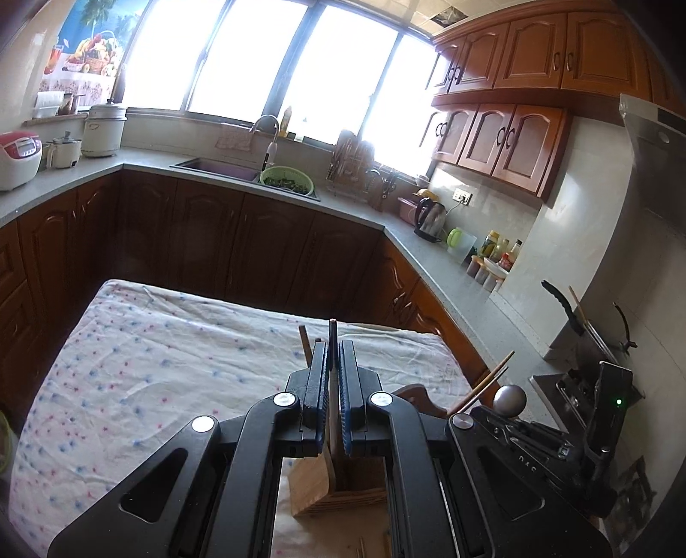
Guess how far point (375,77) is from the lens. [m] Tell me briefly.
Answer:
Point (375,77) appears at a camera distance of 1.535 m.
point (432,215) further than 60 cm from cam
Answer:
Yes
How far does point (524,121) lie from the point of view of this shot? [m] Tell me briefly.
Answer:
From the lens, point (524,121) is about 0.774 m away.
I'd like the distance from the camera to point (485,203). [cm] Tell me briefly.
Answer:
Measured from the camera, point (485,203) is 133.9 cm away.
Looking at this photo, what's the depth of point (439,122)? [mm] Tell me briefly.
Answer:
Along the camera's viewing axis, point (439,122) is 1421 mm out.
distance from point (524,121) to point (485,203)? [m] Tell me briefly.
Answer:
As the crow flies, point (524,121) to point (485,203) is 0.621 m.
